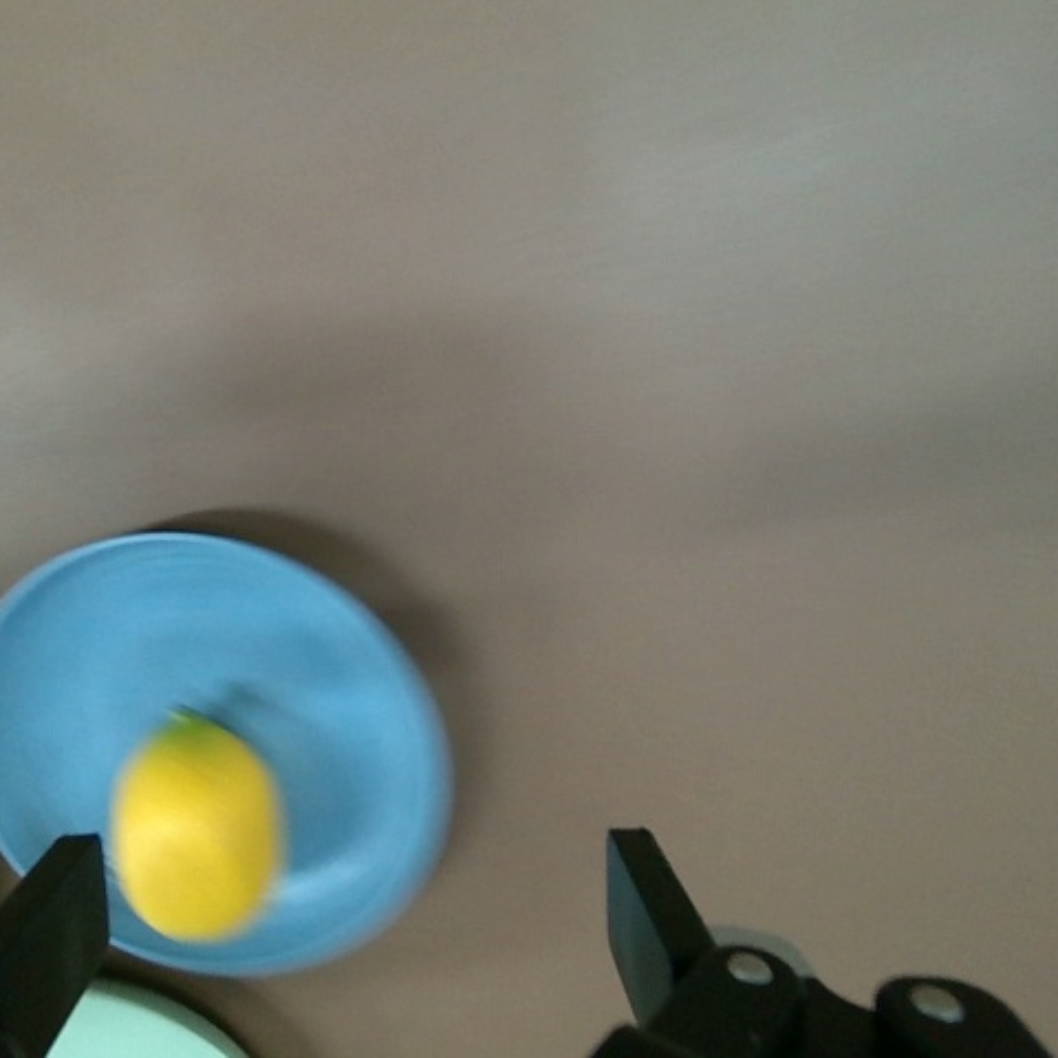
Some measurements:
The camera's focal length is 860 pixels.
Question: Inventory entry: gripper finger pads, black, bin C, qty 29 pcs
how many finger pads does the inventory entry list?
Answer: 29 pcs

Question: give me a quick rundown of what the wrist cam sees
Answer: A blue plate holding a yellow lemon-like fruit sits at the lower left of a plain brownish-grey surface. Part of a pale mint-green item shows at the bottom edge, and black gripper fingers come in at both bottom corners. The rest of the surface is mostly empty and the image is a bit blurry.

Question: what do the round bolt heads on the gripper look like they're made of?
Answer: They look like metal.

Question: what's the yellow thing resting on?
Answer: a blue plate

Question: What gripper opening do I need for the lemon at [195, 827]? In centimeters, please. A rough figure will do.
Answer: around 7 centimeters

